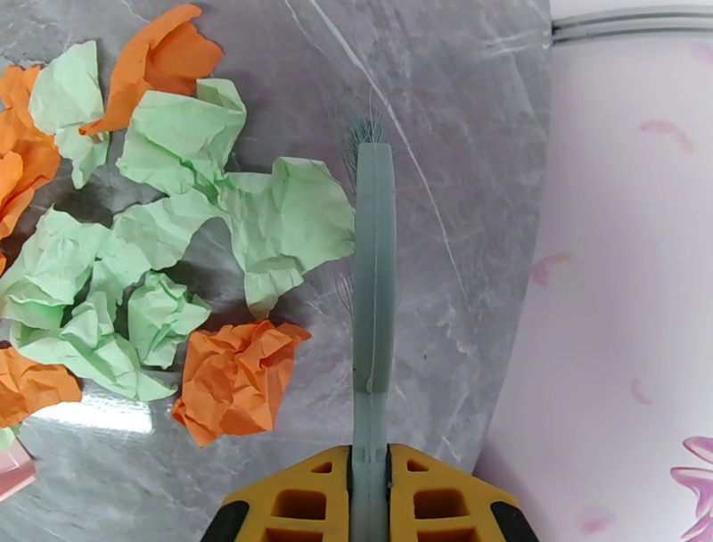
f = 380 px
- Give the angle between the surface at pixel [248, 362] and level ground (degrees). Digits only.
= 45
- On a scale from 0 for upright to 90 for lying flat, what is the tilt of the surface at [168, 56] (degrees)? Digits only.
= 78
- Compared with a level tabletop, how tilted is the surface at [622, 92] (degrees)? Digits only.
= 87
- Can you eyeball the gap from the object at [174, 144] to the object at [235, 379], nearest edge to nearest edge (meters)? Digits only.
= 0.073
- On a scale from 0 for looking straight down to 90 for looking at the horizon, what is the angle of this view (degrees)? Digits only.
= 34
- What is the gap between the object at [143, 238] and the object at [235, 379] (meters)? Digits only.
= 0.039
